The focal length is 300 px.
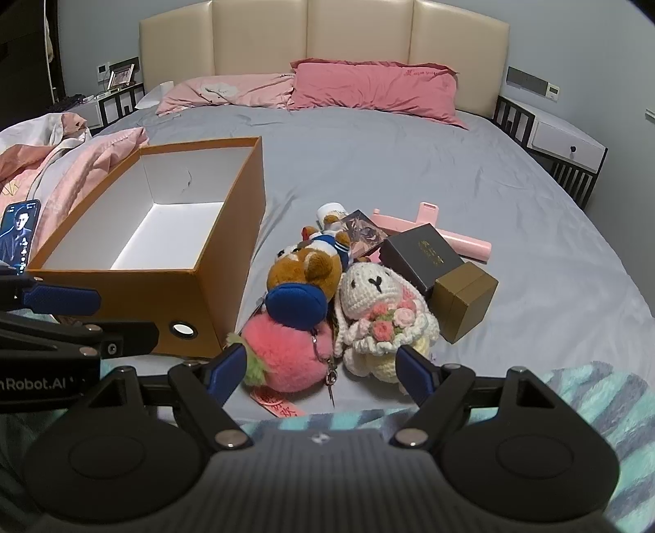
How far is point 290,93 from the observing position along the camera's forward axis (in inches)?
42.35

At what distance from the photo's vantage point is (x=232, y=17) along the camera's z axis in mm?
1044

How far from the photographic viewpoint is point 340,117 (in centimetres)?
92.6

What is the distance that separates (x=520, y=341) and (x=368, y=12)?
55.81 inches

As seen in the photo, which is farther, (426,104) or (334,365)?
(426,104)

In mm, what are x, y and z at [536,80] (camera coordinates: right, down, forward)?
(1118, -1004, 1062)

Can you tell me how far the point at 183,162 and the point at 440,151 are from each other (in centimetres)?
63.6

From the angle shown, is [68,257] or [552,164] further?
[552,164]

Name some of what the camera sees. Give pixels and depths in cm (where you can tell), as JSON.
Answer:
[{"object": "small white bottle", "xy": [332, 211]}, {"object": "empty orange box", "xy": [229, 263], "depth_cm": 30.1}, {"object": "teal striped blanket", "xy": [594, 406]}, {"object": "brown box", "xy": [463, 299], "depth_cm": 27.3}, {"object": "pink stand", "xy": [467, 242], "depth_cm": 39.8}, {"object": "pink plush ball", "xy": [283, 353], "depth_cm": 24.8}]

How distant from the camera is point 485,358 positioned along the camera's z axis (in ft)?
0.96

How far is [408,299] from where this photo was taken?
27.1cm

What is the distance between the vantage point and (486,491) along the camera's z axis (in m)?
0.04

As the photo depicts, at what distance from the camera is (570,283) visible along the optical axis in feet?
1.25

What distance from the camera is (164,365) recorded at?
0.28m

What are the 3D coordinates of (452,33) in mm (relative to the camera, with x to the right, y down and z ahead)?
(591, -1088, 976)

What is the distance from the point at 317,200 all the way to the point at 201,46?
133.6 cm

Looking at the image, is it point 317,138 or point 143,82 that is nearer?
point 317,138

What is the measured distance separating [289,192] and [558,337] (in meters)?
0.48
